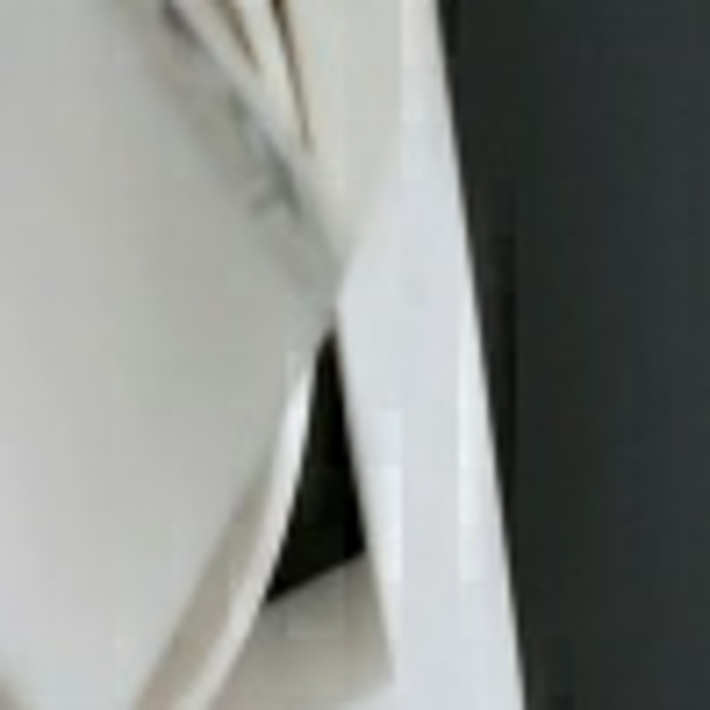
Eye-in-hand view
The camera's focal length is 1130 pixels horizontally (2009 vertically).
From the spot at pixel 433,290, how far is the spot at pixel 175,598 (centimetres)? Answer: 7 cm.
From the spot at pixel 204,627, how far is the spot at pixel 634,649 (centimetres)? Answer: 9 cm.
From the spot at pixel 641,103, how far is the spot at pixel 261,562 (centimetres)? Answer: 8 cm.
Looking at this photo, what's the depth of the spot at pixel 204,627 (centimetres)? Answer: 18 cm.
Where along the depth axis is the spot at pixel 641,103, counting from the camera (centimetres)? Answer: 20 cm.
